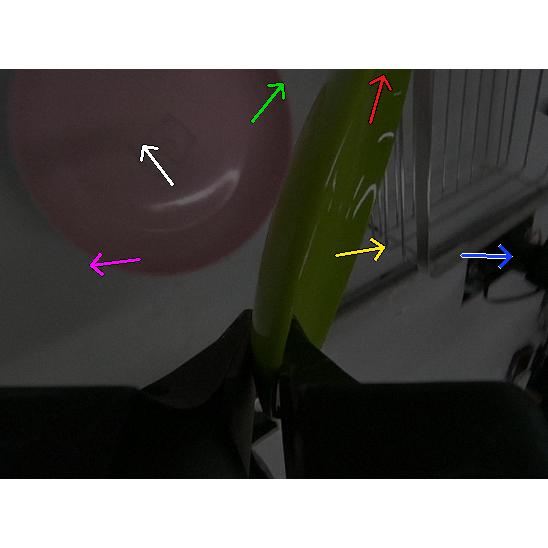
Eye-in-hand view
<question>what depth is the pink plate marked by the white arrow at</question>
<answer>Around 0.283 metres</answer>
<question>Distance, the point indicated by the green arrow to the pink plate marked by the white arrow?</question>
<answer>Around 0.118 metres</answer>
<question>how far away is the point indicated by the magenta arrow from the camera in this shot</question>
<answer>Around 0.311 metres</answer>
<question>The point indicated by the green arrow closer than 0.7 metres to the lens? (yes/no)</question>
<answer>Yes</answer>
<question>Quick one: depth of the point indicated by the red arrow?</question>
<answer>Around 0.141 metres</answer>
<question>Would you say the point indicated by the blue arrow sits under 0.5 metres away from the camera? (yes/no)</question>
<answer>No</answer>
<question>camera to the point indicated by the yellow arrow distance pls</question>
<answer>Around 0.509 metres</answer>
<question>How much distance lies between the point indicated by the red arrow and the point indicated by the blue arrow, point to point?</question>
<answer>Around 0.623 metres</answer>
